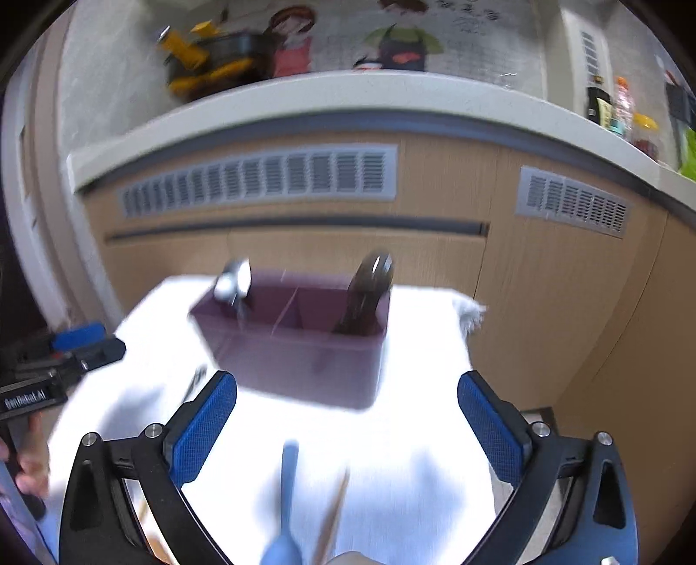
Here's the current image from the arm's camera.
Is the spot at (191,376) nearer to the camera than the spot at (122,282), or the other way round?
It's the spot at (191,376).
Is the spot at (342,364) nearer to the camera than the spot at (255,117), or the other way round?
It's the spot at (342,364).
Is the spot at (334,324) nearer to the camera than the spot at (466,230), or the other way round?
It's the spot at (334,324).
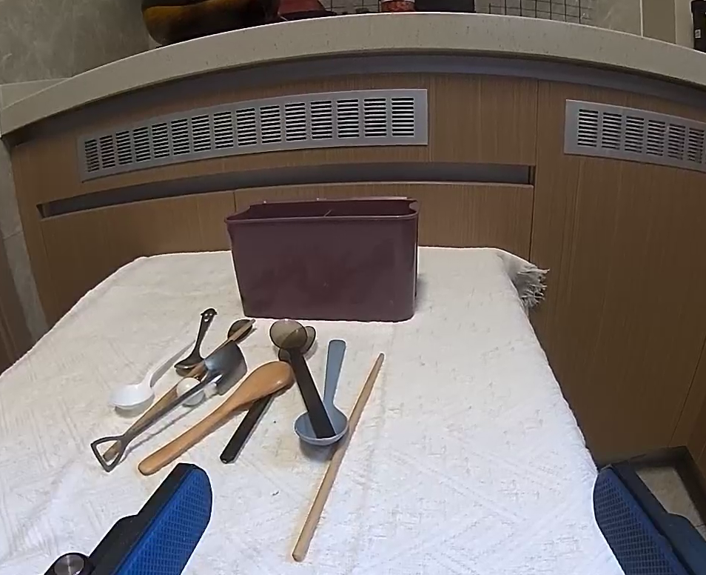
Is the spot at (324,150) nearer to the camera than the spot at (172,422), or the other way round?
It's the spot at (172,422).
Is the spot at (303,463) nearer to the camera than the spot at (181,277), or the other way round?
It's the spot at (303,463).
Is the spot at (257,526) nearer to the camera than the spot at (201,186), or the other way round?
It's the spot at (257,526).
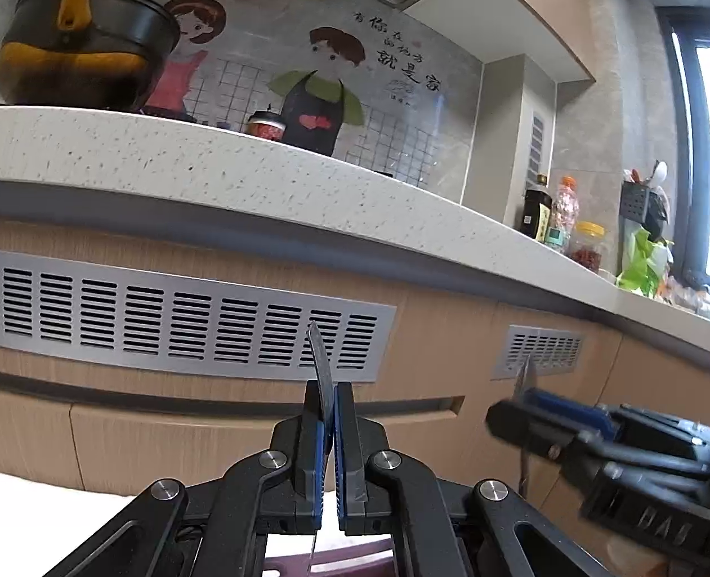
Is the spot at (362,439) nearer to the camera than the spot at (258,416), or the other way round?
It's the spot at (362,439).
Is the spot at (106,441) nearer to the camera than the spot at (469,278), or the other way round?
It's the spot at (106,441).
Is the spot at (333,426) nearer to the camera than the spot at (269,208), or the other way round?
It's the spot at (333,426).
